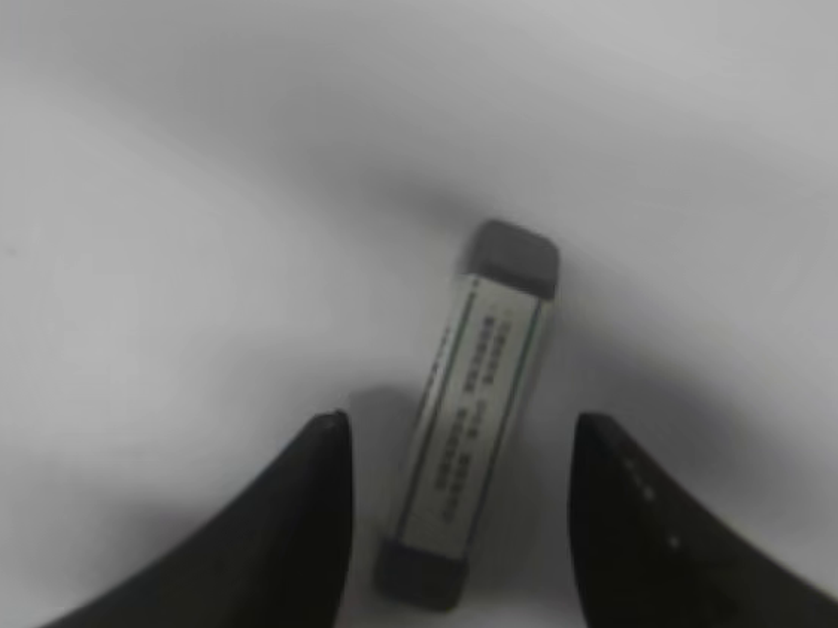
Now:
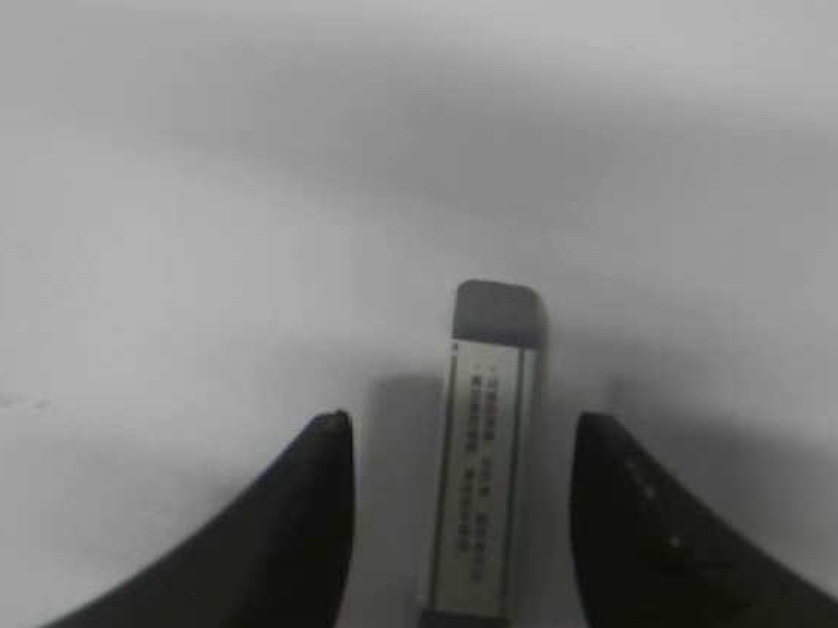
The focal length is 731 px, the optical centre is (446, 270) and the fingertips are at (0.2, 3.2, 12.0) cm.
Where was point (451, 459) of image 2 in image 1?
[446, 398]
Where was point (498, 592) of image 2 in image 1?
[466, 536]
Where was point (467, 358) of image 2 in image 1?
[484, 298]
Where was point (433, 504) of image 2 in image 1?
[418, 437]
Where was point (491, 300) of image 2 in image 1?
[515, 244]
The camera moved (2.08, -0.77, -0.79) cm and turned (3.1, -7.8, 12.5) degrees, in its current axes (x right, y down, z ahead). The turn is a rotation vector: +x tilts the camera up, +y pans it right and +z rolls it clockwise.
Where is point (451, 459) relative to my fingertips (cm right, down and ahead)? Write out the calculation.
Same point in image 1: (446, 398)
Lens distortion: small
With the camera's turn undone = (446, 398) rotated by (-3.1, 7.8, -12.5) degrees = (579, 427)
Shift in x = 579 - 451 = 128 px
Pixels from centre = 579 - 446 = 133 px
Depth = (focal length * move right - pixels from centre * move ahead) / shift = (731 * 2.08 - 133 * (-0.79)) / 128 = (1520.48 - (-105.07)) / 128 = 1625.55 / 128 = 12.7 cm
Right of the camera = (x - centre x) * depth / focal length = (451 - 446) * 12.7 / 731 = 0.1 cm
Down from the camera = (y - centre y) * depth / focal length = (459 - 270) * 12.7 / 731 = 3.3 cm
Offset = (right, down, depth) - fingertips = (0.1, 3.3, 12.7) - (0.2, 3.2, 12.0) = (-0.1, 0.1, 0.7) cm
Would the fingertips close on that exact spot? maybe
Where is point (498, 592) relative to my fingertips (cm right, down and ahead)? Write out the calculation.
Same point in image 1: (466, 536)
Lens distortion: small
With the camera's turn undone = (466, 536) rotated by (-3.1, 7.8, -12.5) degrees = (632, 565)
Shift in x = 632 - 498 = 134 px
Pixels from centre = 632 - 446 = 186 px
Depth = (focal length * move right - pixels from centre * move ahead) / shift = (731 * 2.08 - 186 * (-0.79)) / 134 = (1520.48 - (-146.94)) / 134 = 1667.42 / 134 = 12.4 cm
Right of the camera = (x - centre x) * depth / focal length = (498 - 446) * 12.4 / 731 = 0.9 cm
Down from the camera = (y - centre y) * depth / focal length = (592 - 270) * 12.4 / 731 = 5.5 cm
Offset = (right, down, depth) - fingertips = (0.9, 5.5, 12.4) - (0.2, 3.2, 12.0) = (0.7, 2.3, 0.4) cm
Would the fingertips close on that exact spot? no
